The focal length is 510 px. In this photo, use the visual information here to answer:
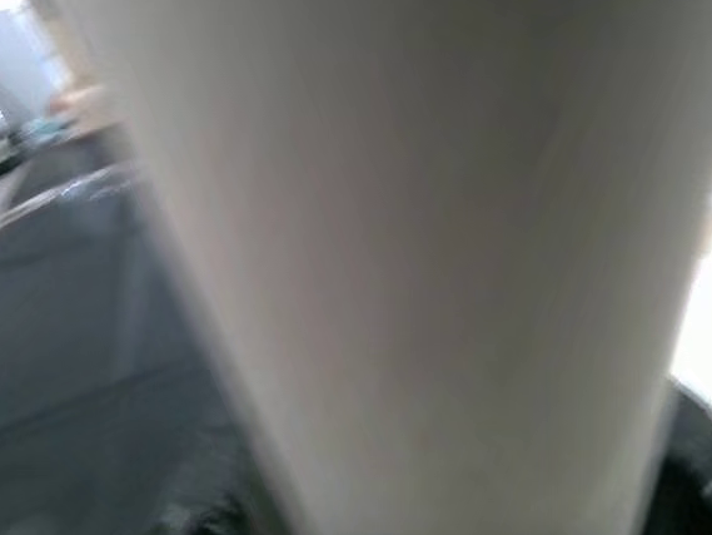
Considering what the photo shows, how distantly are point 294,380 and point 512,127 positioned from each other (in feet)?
0.108

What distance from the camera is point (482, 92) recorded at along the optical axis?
37mm

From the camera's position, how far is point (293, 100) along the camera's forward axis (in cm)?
3.8

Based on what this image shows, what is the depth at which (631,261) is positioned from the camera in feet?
0.149

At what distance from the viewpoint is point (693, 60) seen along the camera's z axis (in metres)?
0.038

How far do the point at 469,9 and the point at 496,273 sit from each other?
21mm

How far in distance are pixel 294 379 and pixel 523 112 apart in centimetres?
3.4

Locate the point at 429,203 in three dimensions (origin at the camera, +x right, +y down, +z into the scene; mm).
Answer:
(6, -5, 40)

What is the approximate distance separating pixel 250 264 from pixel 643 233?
36mm

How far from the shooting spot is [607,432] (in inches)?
2.21

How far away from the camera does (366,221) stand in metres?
0.041

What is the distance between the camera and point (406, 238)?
0.136 ft

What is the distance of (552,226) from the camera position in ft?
0.137

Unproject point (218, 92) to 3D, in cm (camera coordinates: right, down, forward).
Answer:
(-1.1, -1.4, 3.9)

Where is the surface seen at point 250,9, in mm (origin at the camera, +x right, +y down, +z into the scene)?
(-7, -18, 35)

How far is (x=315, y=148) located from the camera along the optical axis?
0.039 m
